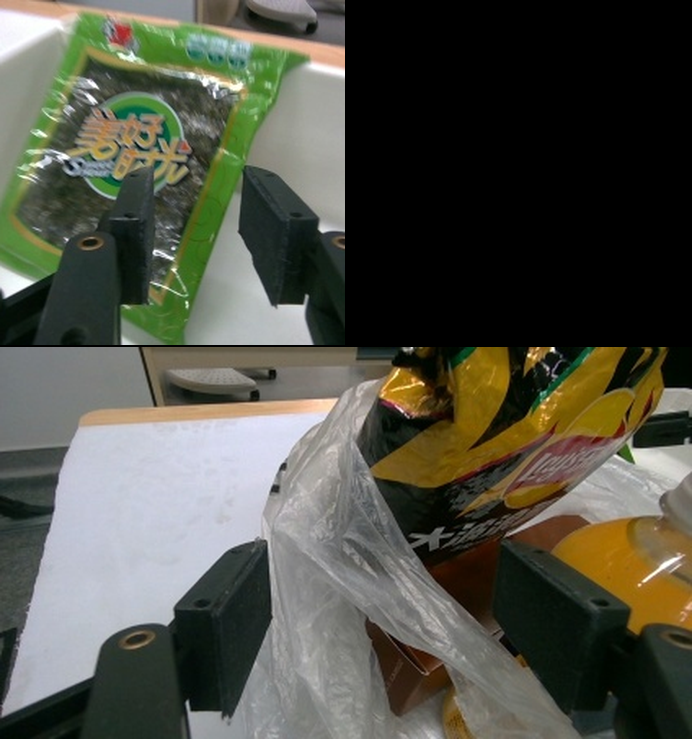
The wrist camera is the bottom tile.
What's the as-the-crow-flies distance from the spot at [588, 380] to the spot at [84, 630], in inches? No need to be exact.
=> 11 in
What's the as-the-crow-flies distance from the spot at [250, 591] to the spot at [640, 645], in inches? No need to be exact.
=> 3 in
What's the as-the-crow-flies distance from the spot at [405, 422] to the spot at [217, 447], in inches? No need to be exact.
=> 12 in
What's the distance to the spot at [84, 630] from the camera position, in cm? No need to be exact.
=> 21 cm
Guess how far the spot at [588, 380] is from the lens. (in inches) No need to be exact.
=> 4 in
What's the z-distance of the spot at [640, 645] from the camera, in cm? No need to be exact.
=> 6 cm
